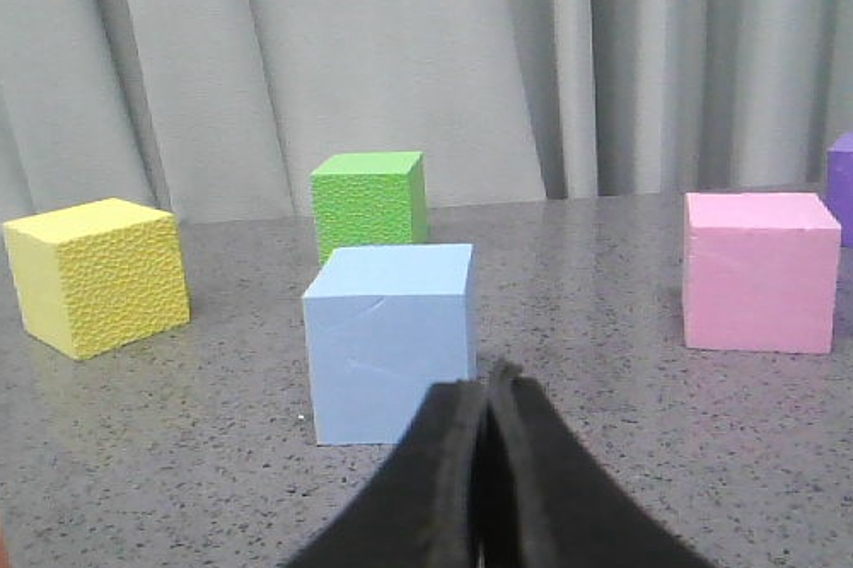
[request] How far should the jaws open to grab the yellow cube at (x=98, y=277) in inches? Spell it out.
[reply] three inches
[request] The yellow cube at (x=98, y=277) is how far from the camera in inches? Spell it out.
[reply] sixteen inches
